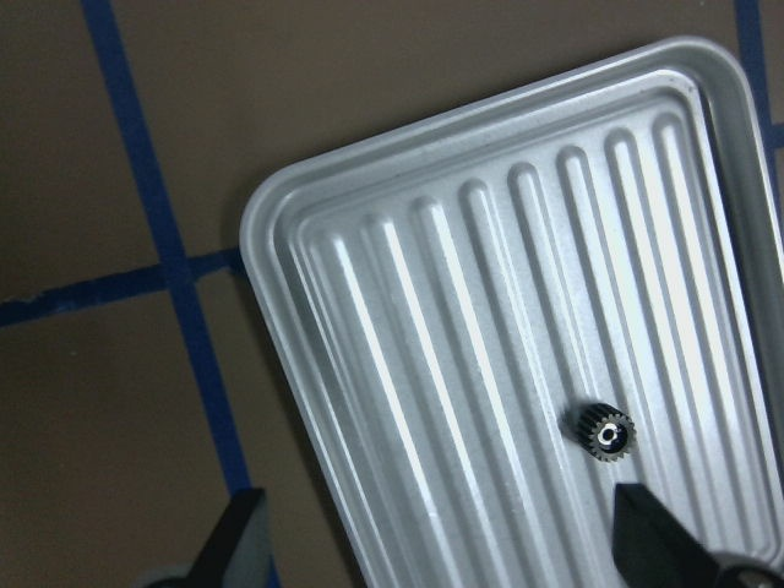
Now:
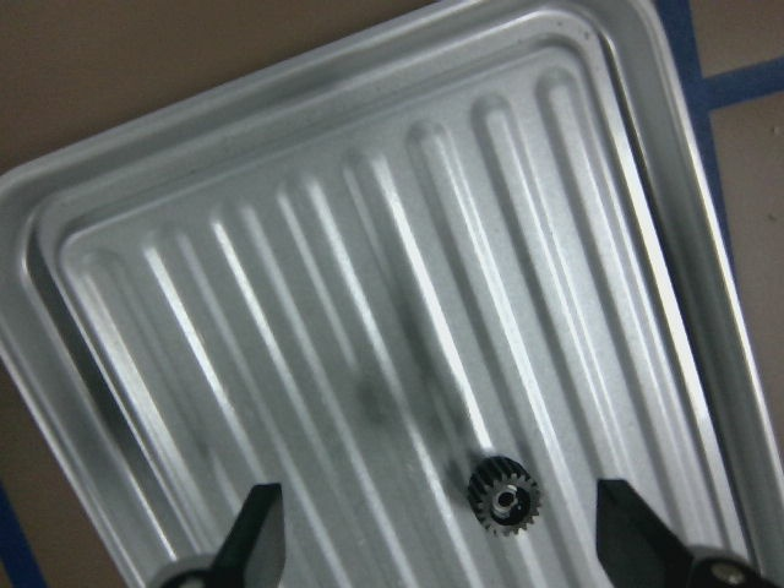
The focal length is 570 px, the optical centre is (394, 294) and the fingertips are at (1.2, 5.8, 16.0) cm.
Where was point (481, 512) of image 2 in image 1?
[591, 442]
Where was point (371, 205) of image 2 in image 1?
[526, 206]
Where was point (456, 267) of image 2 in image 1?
[583, 256]
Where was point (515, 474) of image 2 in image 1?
[618, 414]
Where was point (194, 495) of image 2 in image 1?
[372, 420]
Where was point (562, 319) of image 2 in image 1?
[657, 299]
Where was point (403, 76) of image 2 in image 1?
[556, 112]
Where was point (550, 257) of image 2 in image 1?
[652, 252]
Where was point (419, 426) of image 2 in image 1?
[544, 376]
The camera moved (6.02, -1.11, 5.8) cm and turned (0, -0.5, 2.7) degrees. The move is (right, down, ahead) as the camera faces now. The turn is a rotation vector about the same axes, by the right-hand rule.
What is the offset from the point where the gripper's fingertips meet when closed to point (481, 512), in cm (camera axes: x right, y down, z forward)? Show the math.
Same point in image 1: (591, 442)
Lens distortion: small
With the camera's turn undone = (591, 442) rotated by (0, 0.5, -2.7) degrees = (603, 433)
Shift in x = 603 - 481 = 122 px
Pixels from centre = 603 - 394 = 209 px
Depth = (focal length * move right - pixels from centre * move ahead) / shift = (570 * 6.02 - 209 * 5.8) / 122 = (3431.4 - 1212.2) / 122 = 2219.2 / 122 = 18.2 cm
Right of the camera = (x - centre x) * depth / focal length = (481 - 394) * 18.2 / 570 = 2.8 cm
Down from the camera = (y - centre y) * depth / focal length = (512 - 294) * 18.2 / 570 = 7.0 cm
From the fingertips = (right, down, depth) - fingertips = (2.8, 7.0, 18.2) - (1.2, 5.8, 16.0) = (1.6, 1.2, 2.2) cm
If I closed now, would that point be between the fingertips? no
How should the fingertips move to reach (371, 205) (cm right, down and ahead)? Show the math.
Same point in image 1: (526, 206)
Lens distortion: small
With the camera's turn undone = (526, 206) rotated by (0, 0.5, -2.7) degrees = (527, 200)
Shift in x = 527 - 371 = 156 px
Pixels from centre = 527 - 394 = 133 px
Depth = (focal length * move right - pixels from centre * move ahead) / shift = (570 * 6.02 - 133 * 5.8) / 156 = (3431.4 - 771.4) / 156 = 2660 / 156 = 17.1 cm
Right of the camera = (x - centre x) * depth / focal length = (371 - 394) * 17.1 / 570 = -0.7 cm
Down from the camera = (y - centre y) * depth / focal length = (205 - 294) * 17.1 / 570 = -2.7 cm
From the fingertips = (right, down, depth) - fingertips = (-0.7, -2.7, 17.1) - (1.2, 5.8, 16.0) = (-1.9, -8.5, 1.1) cm
If I closed now, would that point be between the fingertips? no
